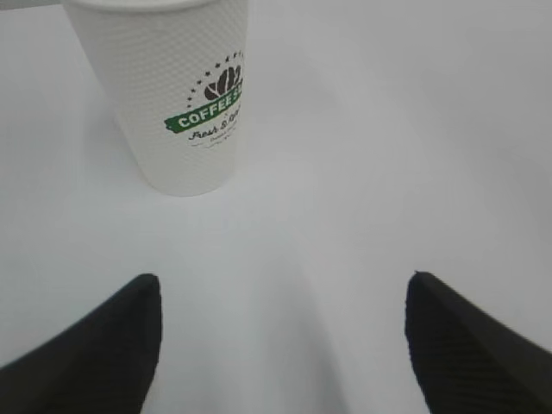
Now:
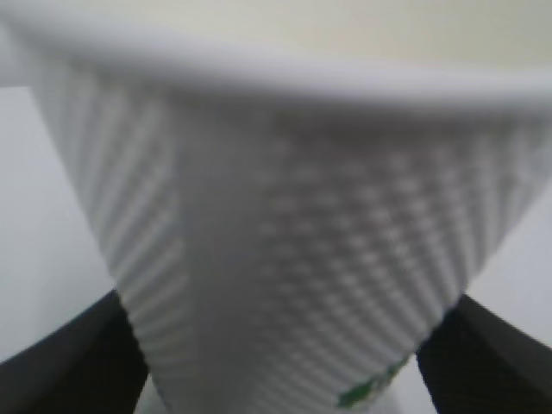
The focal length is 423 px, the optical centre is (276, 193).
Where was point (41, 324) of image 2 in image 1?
[96, 117]
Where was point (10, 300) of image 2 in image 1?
[82, 108]
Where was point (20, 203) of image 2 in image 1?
[83, 69]
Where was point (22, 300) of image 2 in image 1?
[87, 108]
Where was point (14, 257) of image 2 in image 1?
[82, 92]
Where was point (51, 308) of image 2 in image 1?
[100, 111]
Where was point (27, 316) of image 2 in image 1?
[90, 114]
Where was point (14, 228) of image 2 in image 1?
[81, 81]
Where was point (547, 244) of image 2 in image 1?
[376, 91]
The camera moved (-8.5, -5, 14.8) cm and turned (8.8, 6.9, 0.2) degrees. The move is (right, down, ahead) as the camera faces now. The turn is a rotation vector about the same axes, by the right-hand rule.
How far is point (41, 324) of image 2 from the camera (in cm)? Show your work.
Match in image 1: (96, 117)
Lens distortion: small
Without the rotation = (96, 117) rotated by (-8.8, -6.9, -0.2) degrees = (36, 181)
Disparity in y = 181 - 324 = -143 px
Pixels from centre = 181 - 193 = -12 px
Depth = (focal length · move down - pixels from centre · move ahead) / disparity = (423 · (-5) - (-12) · 14.8) / (-143) = (-2115 - (-177.6)) / (-143) = -1937.4 / (-143) = 13.5 cm
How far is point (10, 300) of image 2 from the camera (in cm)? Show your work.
Match in image 1: (82, 108)
Lens distortion: small
Without the rotation = (82, 108) rotated by (-8.8, -6.9, -0.2) degrees = (21, 172)
Disparity in y = 172 - 300 = -128 px
Pixels from centre = 172 - 193 = -21 px
Depth = (focal length · move down - pixels from centre · move ahead) / disparity = (423 · (-5) - (-21) · 14.8) / (-128) = (-2115 - (-310.8)) / (-128) = -1804.2 / (-128) = 14.1 cm
